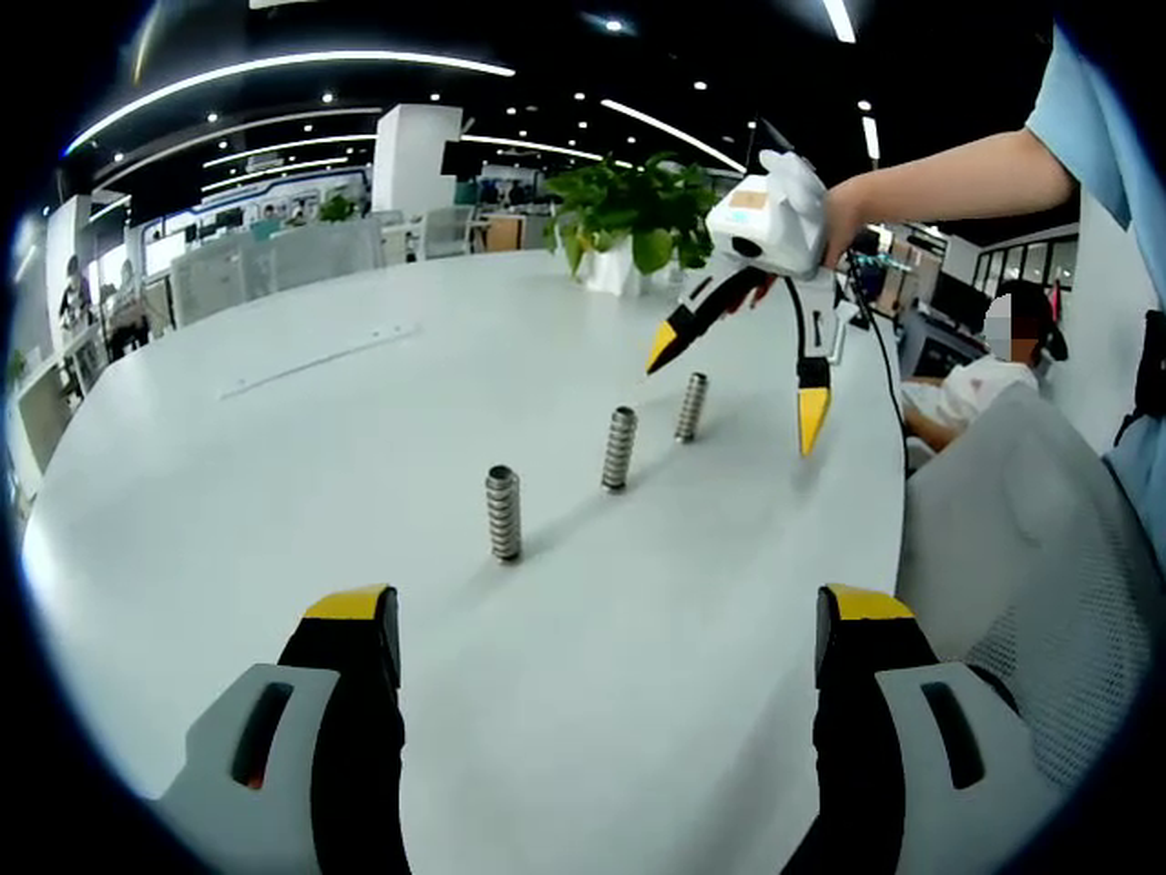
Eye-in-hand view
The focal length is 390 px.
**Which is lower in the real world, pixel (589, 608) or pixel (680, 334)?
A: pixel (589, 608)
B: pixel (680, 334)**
A: pixel (589, 608)

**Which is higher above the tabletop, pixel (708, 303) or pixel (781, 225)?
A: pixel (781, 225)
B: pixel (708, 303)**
A: pixel (781, 225)

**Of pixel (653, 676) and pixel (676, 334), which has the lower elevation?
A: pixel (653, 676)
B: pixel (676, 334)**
A: pixel (653, 676)

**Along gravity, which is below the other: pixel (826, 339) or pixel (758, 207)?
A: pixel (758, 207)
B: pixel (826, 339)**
B: pixel (826, 339)

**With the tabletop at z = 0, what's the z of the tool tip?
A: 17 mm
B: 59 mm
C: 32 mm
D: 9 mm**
B: 59 mm

